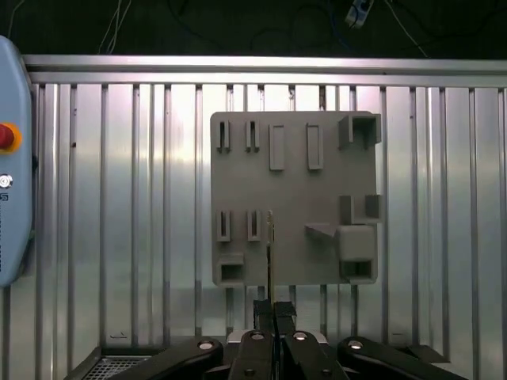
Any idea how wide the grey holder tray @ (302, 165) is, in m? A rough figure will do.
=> I'd say 0.20 m.
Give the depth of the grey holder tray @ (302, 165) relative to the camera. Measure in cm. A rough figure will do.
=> 39 cm.
